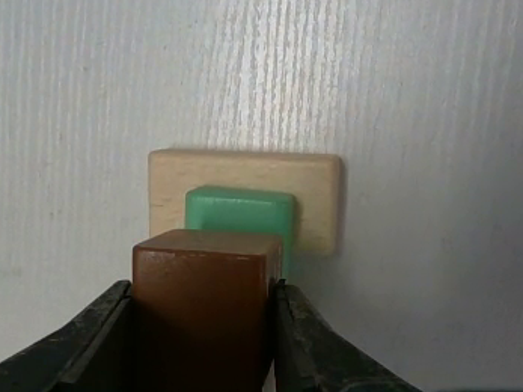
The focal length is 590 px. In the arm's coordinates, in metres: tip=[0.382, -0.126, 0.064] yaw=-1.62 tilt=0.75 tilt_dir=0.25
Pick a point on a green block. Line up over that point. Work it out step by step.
Green block: pixel (214, 207)
Going straight down, the gripper lands at: (207, 298)
Gap right in the image ~ -0.006 m
Gap up in the image ~ 0.020 m
Image right, in the arm's axes = (cos(yaw), sin(yaw)) = (cos(-1.62), sin(-1.62)) = (-0.049, -0.999)
Image up, in the arm's axes = (-sin(yaw), cos(yaw)) = (0.999, -0.049)
Move = gap right * image right + gap up * image up = -0.006 * (-0.049, -0.999) + 0.020 * (0.999, -0.049) = (0.020, 0.005) m
New position = tip + move = (0.382, -0.126) + (0.020, 0.005) = (0.402, -0.121) m
Length of the move = sqrt(0.020**2 + 0.005**2) = 0.021 m
Lined up before the move (within 0.02 m)? 0.021 >= 0.02, so no
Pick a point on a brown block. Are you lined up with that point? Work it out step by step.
Brown block: pixel (201, 282)
Going straight down, the gripper lands at: (207, 298)
Gap right in the image ~ 0.005 m
Gap up in the image ~ 0.009 m
Image right, in the arm's axes = (cos(yaw), sin(yaw)) = (cos(-1.62), sin(-1.62)) = (-0.049, -0.999)
Image up, in the arm's axes = (-sin(yaw), cos(yaw)) = (0.999, -0.049)
Move = gap right * image right + gap up * image up = 0.005 * (-0.049, -0.999) + 0.009 * (0.999, -0.049) = (0.009, -0.005) m
New position = tip + move = (0.382, -0.126) + (0.009, -0.005) = (0.391, -0.131) m
Length of the move = sqrt(0.009**2 + (-0.005)**2) = 0.010 m
Lined up (within 0.02 m)? 0.010 < 0.02, so yes
